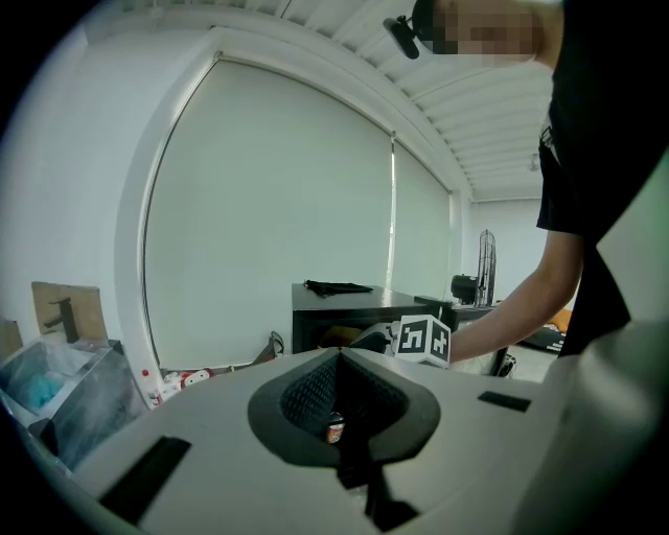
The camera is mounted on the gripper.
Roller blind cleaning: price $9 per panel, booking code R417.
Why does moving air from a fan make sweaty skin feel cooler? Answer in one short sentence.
Moving air speeds up the evaporation of sweat, which carries heat away from the skin.
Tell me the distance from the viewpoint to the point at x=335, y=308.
0.295 m
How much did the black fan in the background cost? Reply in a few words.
Can't tell from the photo.
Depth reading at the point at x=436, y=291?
2.128 m
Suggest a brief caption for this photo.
Person in black beside a white table
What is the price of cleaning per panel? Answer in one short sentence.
Cleaning costs $9 per panel.
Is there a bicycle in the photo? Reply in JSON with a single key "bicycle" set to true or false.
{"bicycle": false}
